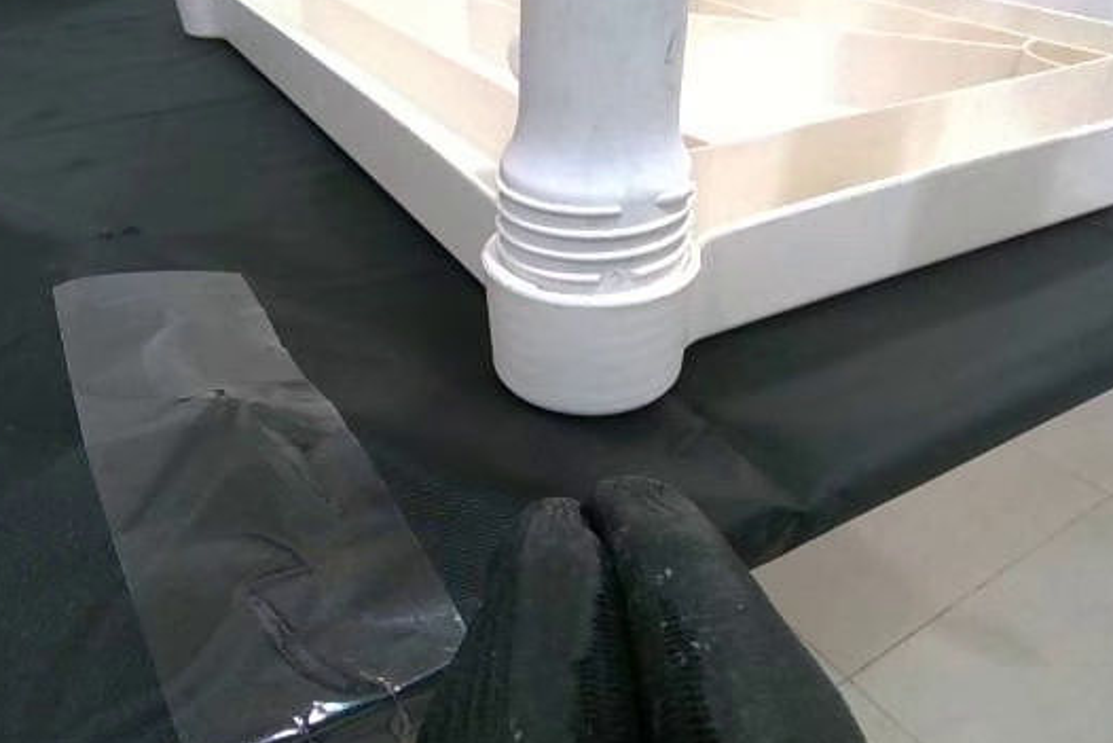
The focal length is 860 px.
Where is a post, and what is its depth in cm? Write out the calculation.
Pixel: (593, 259)
Opposite edges: (500, 168), (688, 168)
Span in pixels = 688 - 500 = 188 px
True span: about 3.9 cm
Distance from the camera = focal length * true span / span in pixels = 860 * 3.9 / 188 = 17.8 cm
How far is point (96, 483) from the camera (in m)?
0.181
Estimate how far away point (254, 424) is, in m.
0.198
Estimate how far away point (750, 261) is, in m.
0.214
